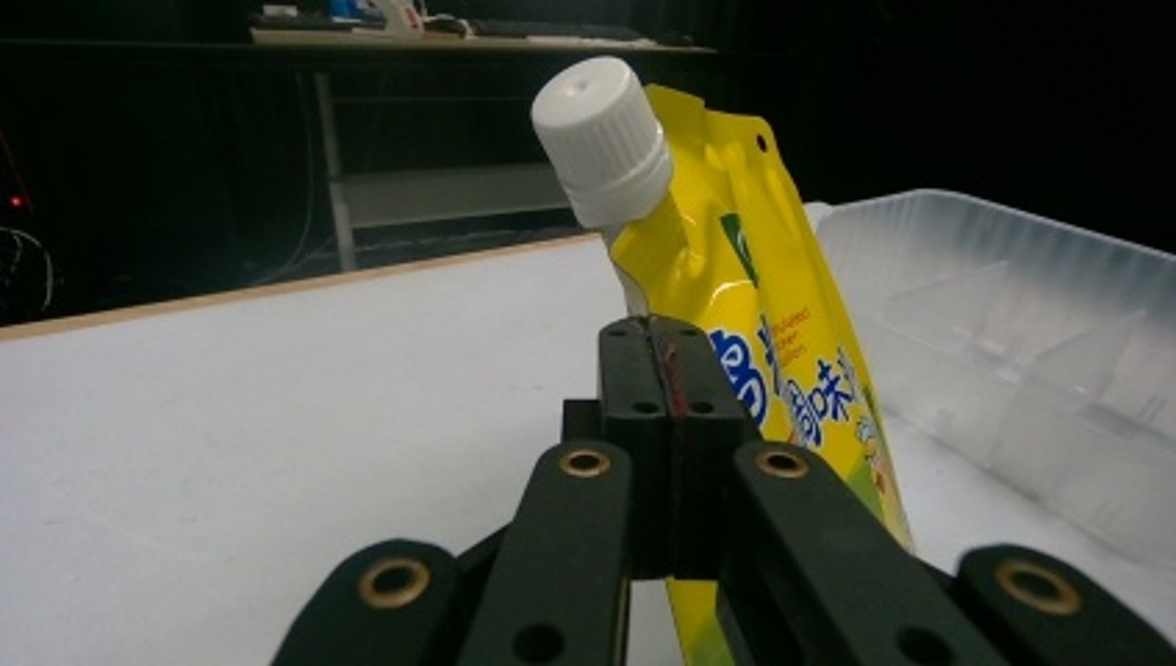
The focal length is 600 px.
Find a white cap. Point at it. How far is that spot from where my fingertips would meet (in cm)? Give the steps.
Where the fingertips would meet: pixel (639, 373), depth ≈ 11.4 cm
White cap: pixel (597, 137), depth ≈ 11.5 cm
Ahead = object depth − fingertip depth = 11.5 − 11.4 = 0.1 cm
Right of the fingertips ≈ -0.8 cm
Down from the fingertips ≈ -4.5 cm
Distance = √(ahead² + right² + down²) = √(0.1² + (-0.8)² + (-4.5)²) = 4.6 cm
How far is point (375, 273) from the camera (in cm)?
46.8
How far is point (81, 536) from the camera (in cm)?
24.4
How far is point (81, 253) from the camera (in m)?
1.513
